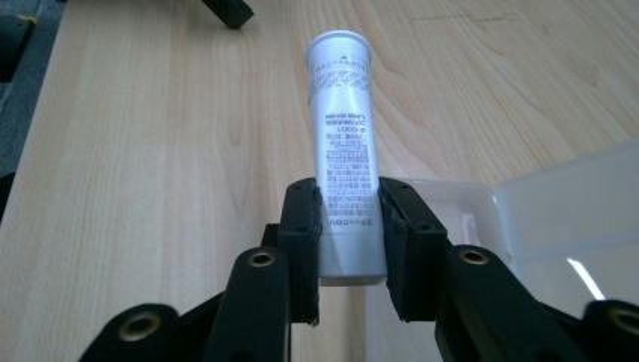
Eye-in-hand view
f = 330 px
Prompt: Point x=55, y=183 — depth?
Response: 0.187 meters, roughly.

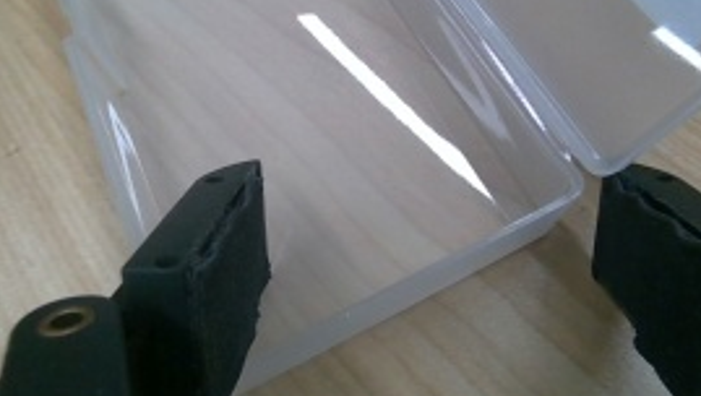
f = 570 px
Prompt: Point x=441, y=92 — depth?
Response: 0.124 meters, roughly.

